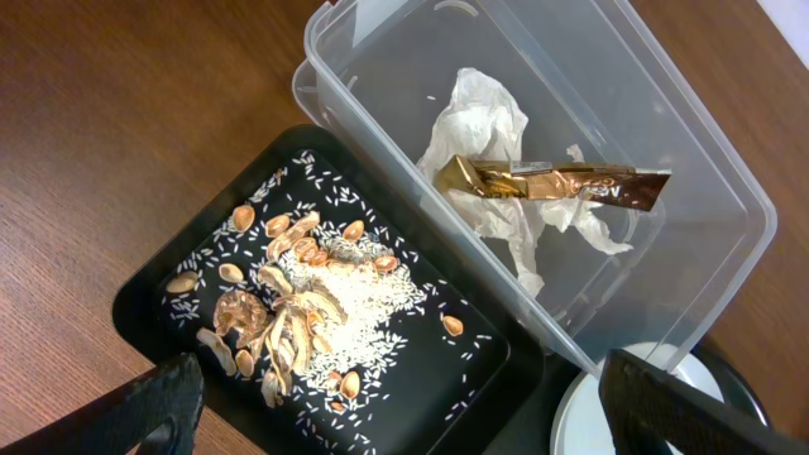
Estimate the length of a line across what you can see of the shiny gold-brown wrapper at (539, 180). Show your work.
Real size ≈ 15.9 cm
Edges: (439, 172), (661, 190)
Size in the image = sqrt((661 - 439)^2 + (190 - 172)^2) = 223 px
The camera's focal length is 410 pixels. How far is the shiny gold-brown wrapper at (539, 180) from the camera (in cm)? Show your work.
Distance = focal length * real size / size in the image = 410 * 15.9 / 223 = 29.2 cm
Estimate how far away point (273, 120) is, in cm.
31.6
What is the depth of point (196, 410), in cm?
9.3
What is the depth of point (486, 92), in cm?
33.4
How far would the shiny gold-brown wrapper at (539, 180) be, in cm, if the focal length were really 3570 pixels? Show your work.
Distance = focal length * real size / size in the image = 3570 * 15.9 / 223 = 254.5 cm
